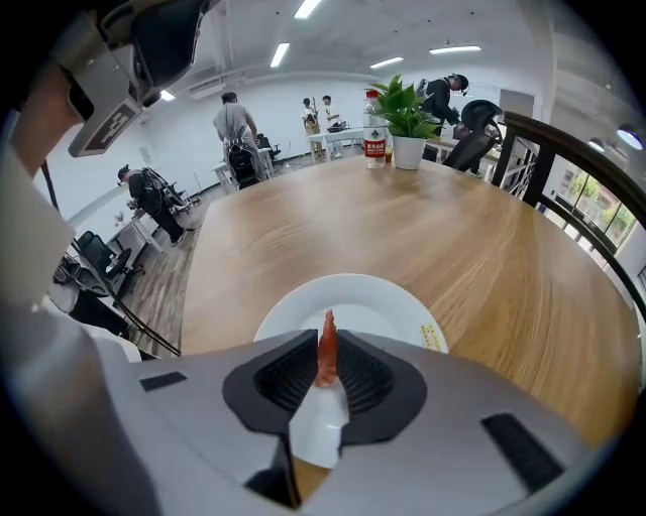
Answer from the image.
Could you estimate how far the spot at (231,152) is from the camera, in mm? No need to be exact.

The camera is 1355 mm from the spot at (231,152).

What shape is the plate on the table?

Round

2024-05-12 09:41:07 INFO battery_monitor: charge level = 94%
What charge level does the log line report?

The log line reports a charge level of 94%.

Depth check: is the spot at (228,135) in front of the white plate @ (388,301) from the camera's point of view?

No.

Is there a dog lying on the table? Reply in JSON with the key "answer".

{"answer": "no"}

Between the spot at (241,235) and the spot at (194,327), which is at greater depth?

My answer is the spot at (241,235).

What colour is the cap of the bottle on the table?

Red

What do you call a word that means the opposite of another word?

An antonym

